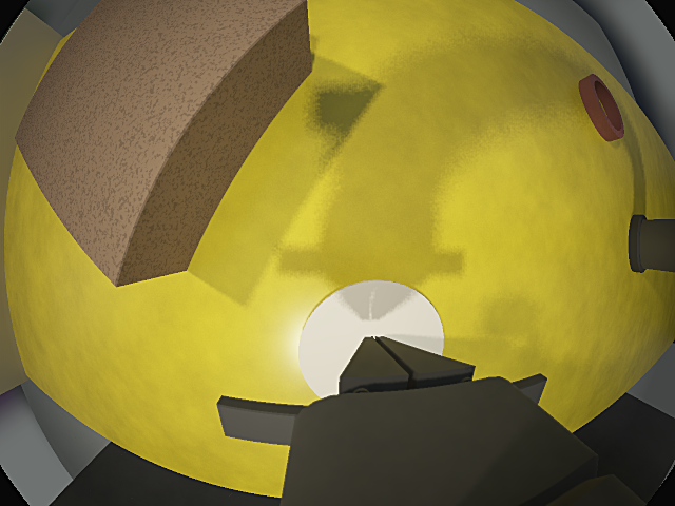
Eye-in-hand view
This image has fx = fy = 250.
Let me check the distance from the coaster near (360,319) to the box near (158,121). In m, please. 0.160 metres
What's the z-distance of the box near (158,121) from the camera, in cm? 8.0 centimetres
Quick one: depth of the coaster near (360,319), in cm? 15.8 centimetres
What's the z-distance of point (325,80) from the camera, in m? 0.152 metres
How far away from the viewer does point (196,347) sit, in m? 0.158 metres
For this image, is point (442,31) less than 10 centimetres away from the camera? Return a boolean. false
